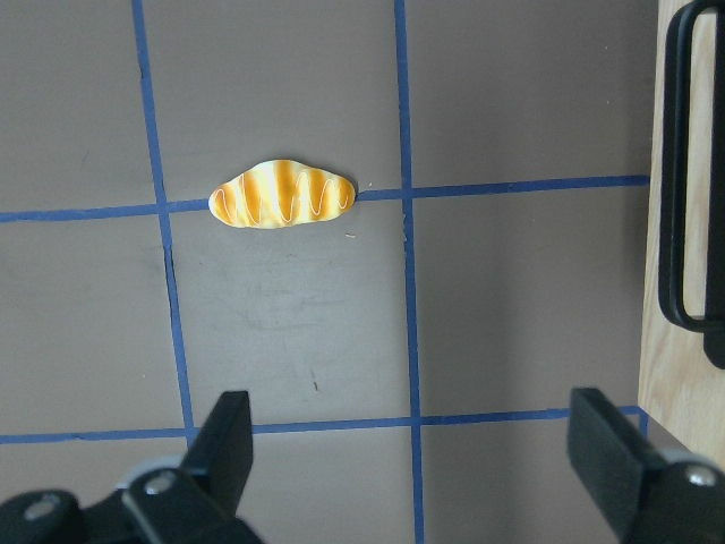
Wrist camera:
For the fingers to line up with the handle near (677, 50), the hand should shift 16.8 centimeters to the right.
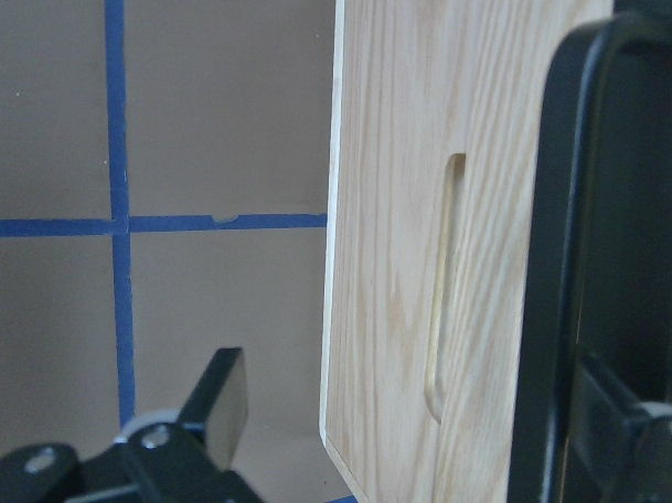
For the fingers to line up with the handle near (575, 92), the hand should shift 3.8 centimeters to the right.
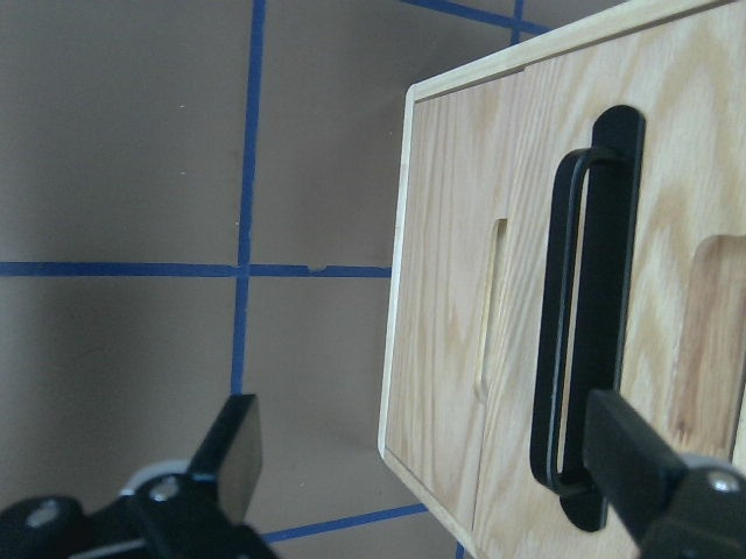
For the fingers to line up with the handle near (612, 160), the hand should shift 9.5 centimeters to the right.
